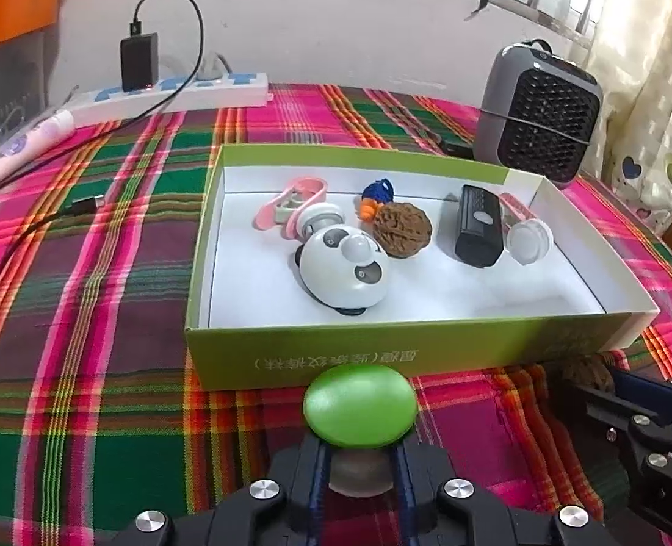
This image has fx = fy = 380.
Query: I'm checking: the spot at pixel (296, 344) further than 300 mm from the camera?
Result: No.
Query: distance from camera to the spot at pixel (538, 41)?
Result: 287 mm.
Query: Seen from the camera, which is farther off, the spot at pixel (491, 190) or the spot at pixel (332, 48)?
Result: The spot at pixel (332, 48).
